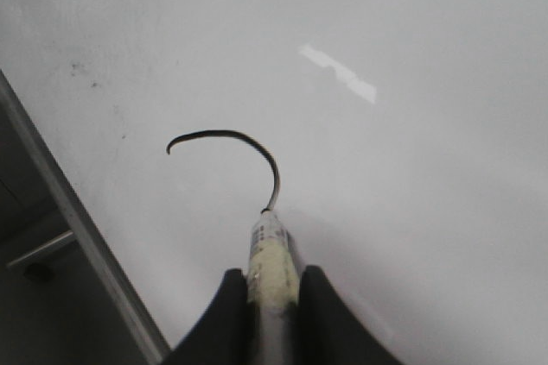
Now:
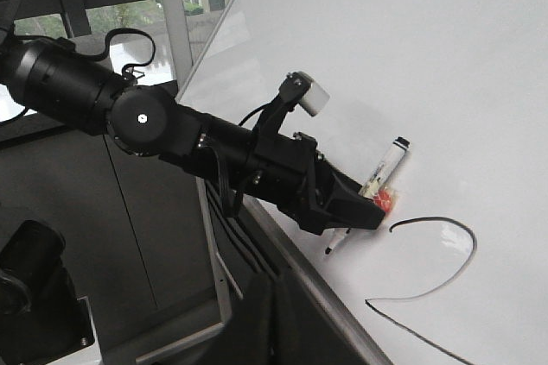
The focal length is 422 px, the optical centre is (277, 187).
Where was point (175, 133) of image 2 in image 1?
moved
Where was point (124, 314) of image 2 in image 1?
out of view
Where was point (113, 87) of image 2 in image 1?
moved
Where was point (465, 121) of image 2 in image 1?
out of view
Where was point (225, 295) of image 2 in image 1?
hidden
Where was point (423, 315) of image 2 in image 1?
[192, 287]
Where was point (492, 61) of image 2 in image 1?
out of view
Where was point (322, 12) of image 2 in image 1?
out of view
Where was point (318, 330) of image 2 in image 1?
on the gripper
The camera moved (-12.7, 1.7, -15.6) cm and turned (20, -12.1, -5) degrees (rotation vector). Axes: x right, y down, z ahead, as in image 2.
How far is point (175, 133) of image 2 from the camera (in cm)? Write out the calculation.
Same point in image 1: it moved, so can't triangulate
Depth by eye ≈ 32.8 cm
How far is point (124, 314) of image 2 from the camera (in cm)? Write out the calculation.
Same point in image 1: out of view, so can't triangulate
Depth by eye ≈ 121.0 cm
